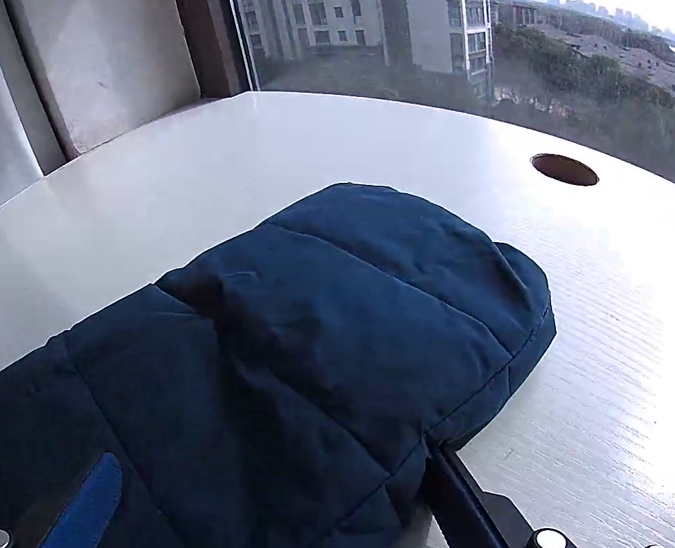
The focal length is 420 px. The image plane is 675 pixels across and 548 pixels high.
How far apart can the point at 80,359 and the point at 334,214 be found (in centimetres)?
9.8

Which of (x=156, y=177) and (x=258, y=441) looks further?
(x=156, y=177)

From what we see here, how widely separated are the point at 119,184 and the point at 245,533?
0.942 ft

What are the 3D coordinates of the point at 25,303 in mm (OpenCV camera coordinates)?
(-164, 10, 183)

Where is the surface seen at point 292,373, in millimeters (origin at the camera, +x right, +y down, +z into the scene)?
(-11, 24, 102)

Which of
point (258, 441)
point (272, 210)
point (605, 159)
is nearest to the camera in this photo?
point (258, 441)

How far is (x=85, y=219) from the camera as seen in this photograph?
0.821ft

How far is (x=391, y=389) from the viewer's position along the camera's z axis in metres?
0.096

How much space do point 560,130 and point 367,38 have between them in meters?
0.208

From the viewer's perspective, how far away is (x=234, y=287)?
0.404ft

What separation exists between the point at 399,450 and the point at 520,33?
13.82 inches

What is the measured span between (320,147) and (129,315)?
0.200 m

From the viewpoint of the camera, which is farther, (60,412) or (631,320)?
(631,320)

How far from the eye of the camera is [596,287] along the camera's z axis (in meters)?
0.157

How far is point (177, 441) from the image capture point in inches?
3.65

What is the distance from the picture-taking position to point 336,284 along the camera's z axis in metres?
0.119

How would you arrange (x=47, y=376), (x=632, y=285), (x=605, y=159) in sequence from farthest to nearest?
(x=605, y=159)
(x=632, y=285)
(x=47, y=376)

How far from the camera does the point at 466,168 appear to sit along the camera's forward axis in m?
0.249

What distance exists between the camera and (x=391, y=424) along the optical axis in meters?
0.091

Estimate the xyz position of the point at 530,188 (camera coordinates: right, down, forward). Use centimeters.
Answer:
(11.1, -5.2, 22.6)

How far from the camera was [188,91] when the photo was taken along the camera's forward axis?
1.729ft

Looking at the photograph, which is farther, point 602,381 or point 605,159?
point 605,159
